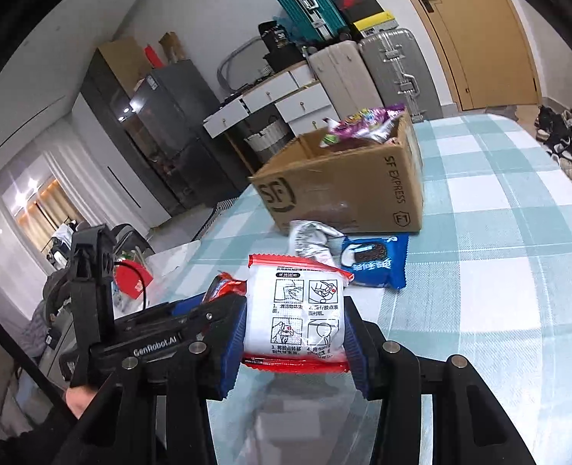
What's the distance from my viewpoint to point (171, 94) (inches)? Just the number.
70.3

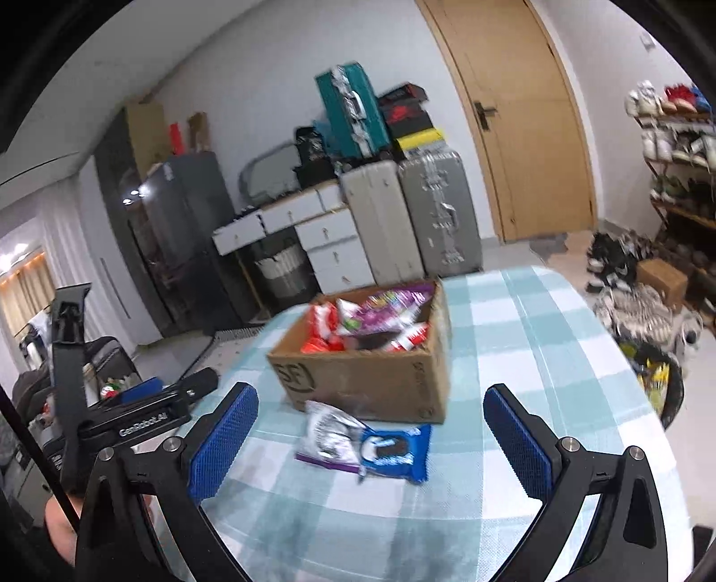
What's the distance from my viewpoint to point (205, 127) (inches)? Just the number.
73.6

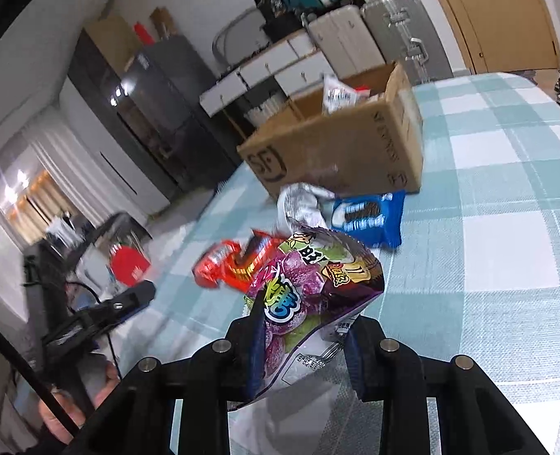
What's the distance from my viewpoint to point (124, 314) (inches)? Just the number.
7.2

